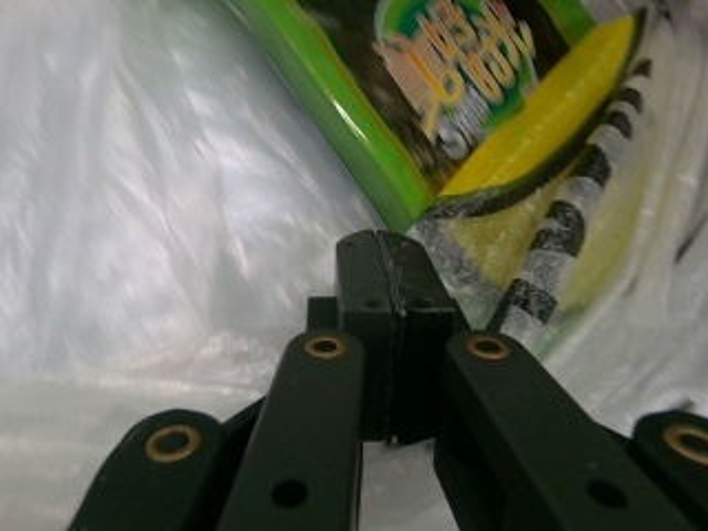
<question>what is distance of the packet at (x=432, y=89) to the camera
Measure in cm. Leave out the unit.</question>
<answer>12.6</answer>
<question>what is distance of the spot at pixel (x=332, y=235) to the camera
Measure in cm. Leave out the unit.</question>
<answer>10.7</answer>
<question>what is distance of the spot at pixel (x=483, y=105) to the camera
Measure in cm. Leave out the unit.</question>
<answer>13.2</answer>
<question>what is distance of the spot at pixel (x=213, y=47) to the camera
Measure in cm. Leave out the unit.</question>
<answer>12.7</answer>
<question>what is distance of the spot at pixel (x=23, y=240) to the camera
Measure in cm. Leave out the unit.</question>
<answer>9.7</answer>
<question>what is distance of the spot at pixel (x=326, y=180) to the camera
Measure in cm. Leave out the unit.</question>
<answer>12.0</answer>
